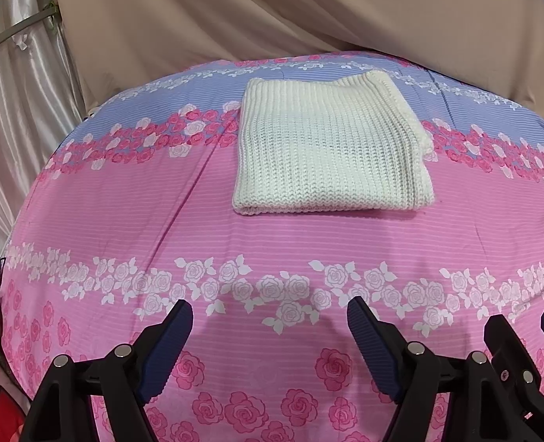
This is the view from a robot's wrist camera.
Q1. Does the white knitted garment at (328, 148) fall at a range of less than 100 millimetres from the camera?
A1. no

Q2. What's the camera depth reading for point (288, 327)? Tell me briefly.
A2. Estimated at 201 millimetres.

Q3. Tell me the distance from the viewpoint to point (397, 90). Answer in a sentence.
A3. Its depth is about 260 millimetres.

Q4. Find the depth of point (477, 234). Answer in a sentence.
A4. The camera is 225 millimetres from point (477, 234).

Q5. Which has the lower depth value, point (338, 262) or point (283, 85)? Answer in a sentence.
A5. It looks like point (338, 262) is nearer.

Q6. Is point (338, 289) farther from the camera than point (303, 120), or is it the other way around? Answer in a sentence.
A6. The farther one is point (303, 120).

